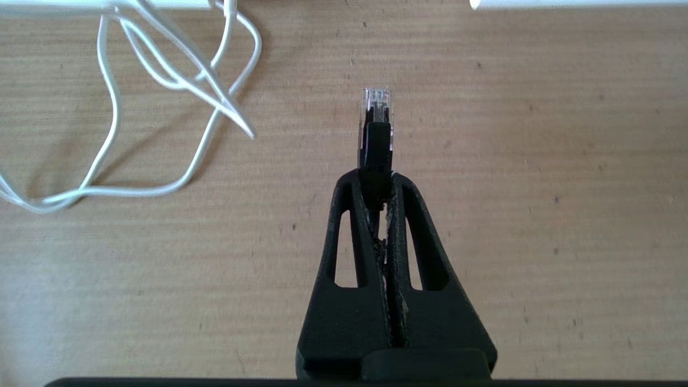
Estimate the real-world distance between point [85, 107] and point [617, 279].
Straight line: 30.4 cm.
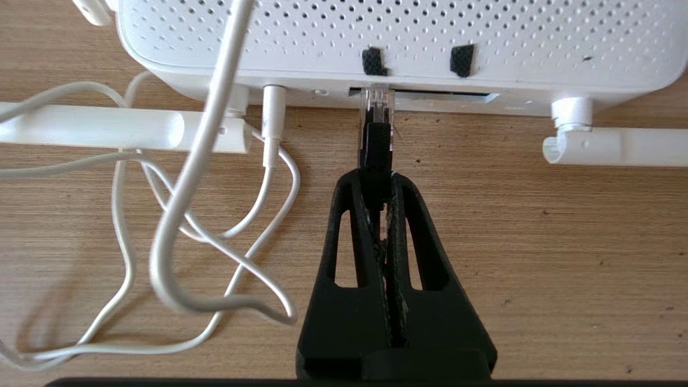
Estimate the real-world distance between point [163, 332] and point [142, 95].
Straight line: 11.0 cm.
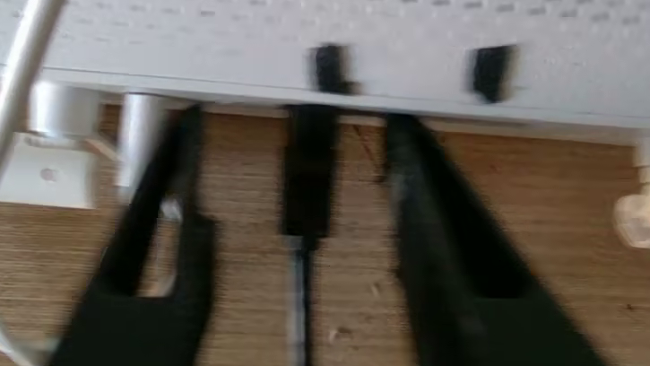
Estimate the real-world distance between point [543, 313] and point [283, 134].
Straight line: 8.7 cm.
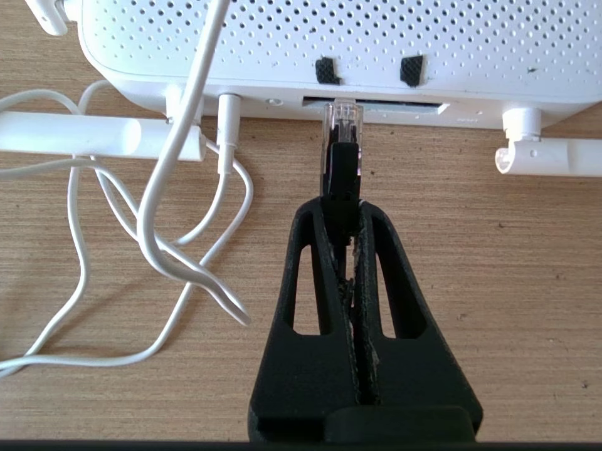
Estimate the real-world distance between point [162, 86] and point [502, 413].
Straight line: 20.8 cm.
